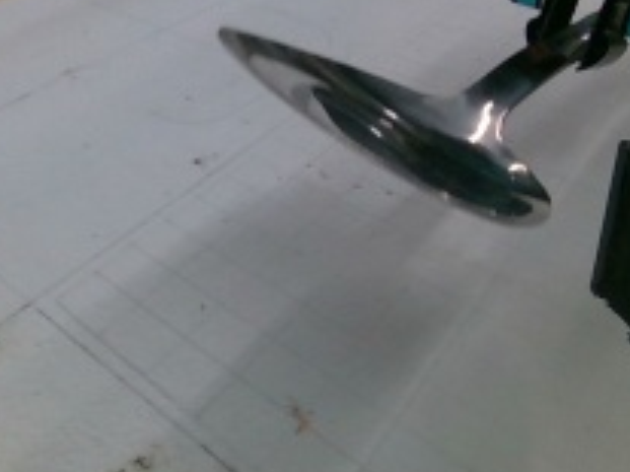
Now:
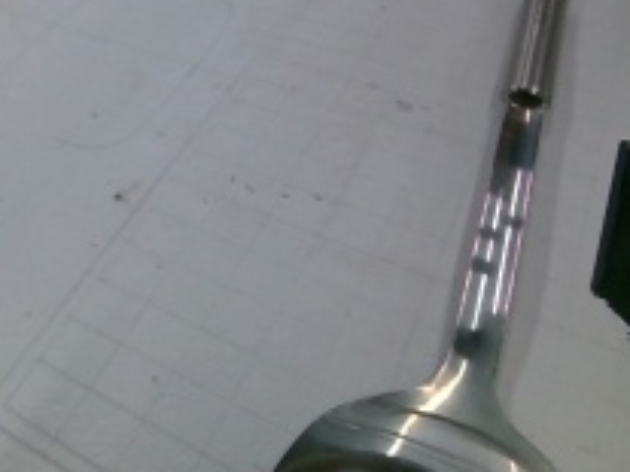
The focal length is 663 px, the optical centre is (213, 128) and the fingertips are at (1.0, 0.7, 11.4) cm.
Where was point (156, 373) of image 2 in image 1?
[205, 303]
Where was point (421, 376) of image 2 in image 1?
[471, 353]
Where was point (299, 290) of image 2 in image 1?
[358, 262]
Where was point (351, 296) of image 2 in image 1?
[410, 276]
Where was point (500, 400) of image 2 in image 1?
[550, 389]
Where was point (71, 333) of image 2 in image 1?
[131, 257]
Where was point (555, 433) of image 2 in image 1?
[612, 430]
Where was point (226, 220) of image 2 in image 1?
[296, 196]
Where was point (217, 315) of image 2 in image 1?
[273, 267]
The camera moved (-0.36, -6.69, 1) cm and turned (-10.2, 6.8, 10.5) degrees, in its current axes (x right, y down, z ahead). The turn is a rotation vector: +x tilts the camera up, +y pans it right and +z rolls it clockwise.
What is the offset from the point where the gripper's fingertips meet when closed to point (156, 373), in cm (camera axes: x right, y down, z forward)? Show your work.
In image 1: (205, 303)
Lens distortion: small
Without the rotation = (205, 303) rotated by (10.2, -6.8, -10.5) degrees = (148, 188)
Shift in y = 188 - 373 = -185 px
Pixels from centre = 188 - 128 = 60 px
Depth = (focal length × move down - pixels from centre × move ahead) / shift = (663 × (-6.69) - 60 × 1) / (-185) = (-4435.47 - 60) / (-185) = -4495.47 / (-185) = 24.3 cm
Right of the camera = (x - centre x) × depth / focal length = (156 - 213) × 24.3 / 663 = -2.1 cm
Down from the camera = (y - centre y) × depth / focal length = (373 - 128) × 24.3 / 663 = 9.0 cm
Offset = (right, down, depth) - fingertips = (-2.1, 9.0, 24.3) - (1.0, 0.7, 11.4) = (-3.1, 8.3, 12.9) cm
Would closing now pinch that exact spot? no
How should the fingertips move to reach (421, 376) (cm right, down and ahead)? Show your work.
In image 1: (471, 353)
Lens distortion: small
Without the rotation = (471, 353) rotated by (10.2, -6.8, -10.5) degrees = (400, 183)
Shift in y = 183 - 376 = -193 px
Pixels from centre = 183 - 128 = 55 px
Depth = (focal length × move down - pixels from centre × move ahead) / shift = (663 × (-6.69) - 55 × 1) / (-193) = (-4435.47 - 55) / (-193) = -4490.47 / (-193) = 23.3 cm
Right of the camera = (x - centre x) × depth / focal length = (421 - 213) × 23.3 / 663 = 7.3 cm
Down from the camera = (y - centre y) × depth / focal length = (376 - 128) × 23.3 / 663 = 8.7 cm
Offset = (right, down, depth) - fingertips = (7.3, 8.7, 23.3) - (1.0, 0.7, 11.4) = (6.3, 8.0, 11.9) cm
Would closing now pinch that exact spot? no
